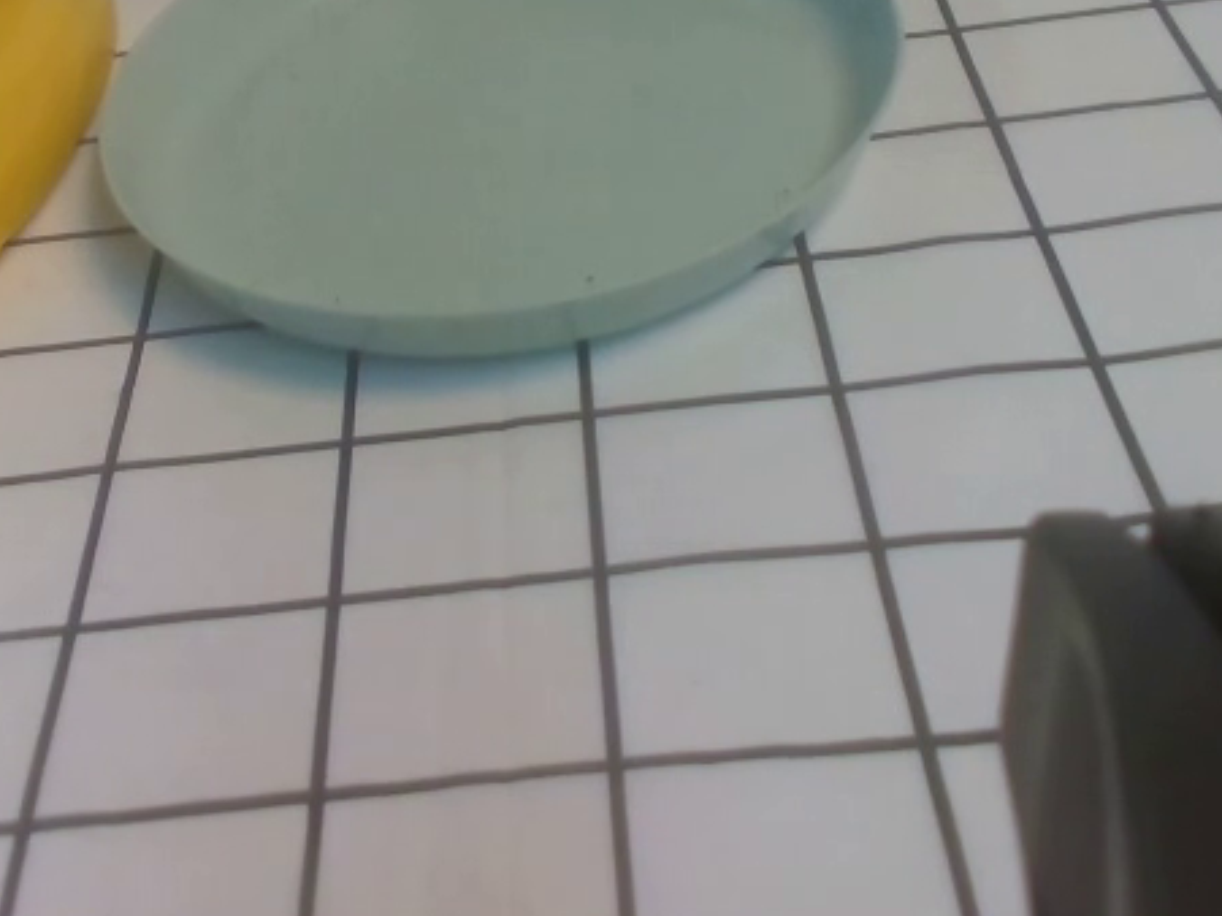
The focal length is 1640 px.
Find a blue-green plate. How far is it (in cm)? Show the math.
Location: (499, 98)
Edge pixels: (101, 162), (896, 63)
Apparent size = sqrt((896 - 101)**2 + (162 - 63)**2) = 801 px
Real size ~ 18.4 cm
Distance = focal length * real size / apparent size = 1640 * 18.4 / 801 = 37.7 cm
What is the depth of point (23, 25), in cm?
40.1
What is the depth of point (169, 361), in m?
0.350
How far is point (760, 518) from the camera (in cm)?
29.6
